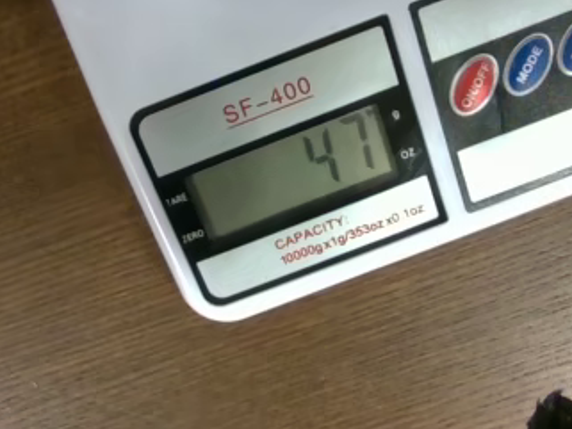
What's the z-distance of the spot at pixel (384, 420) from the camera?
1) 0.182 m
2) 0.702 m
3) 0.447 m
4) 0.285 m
1
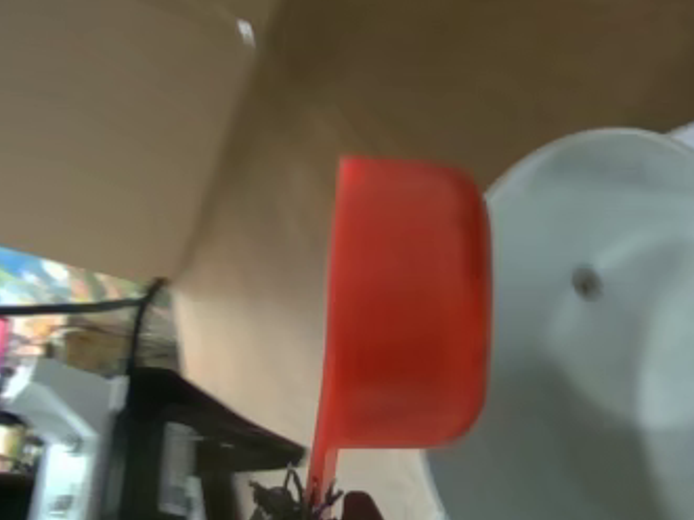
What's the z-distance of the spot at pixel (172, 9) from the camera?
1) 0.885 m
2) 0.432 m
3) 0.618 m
1
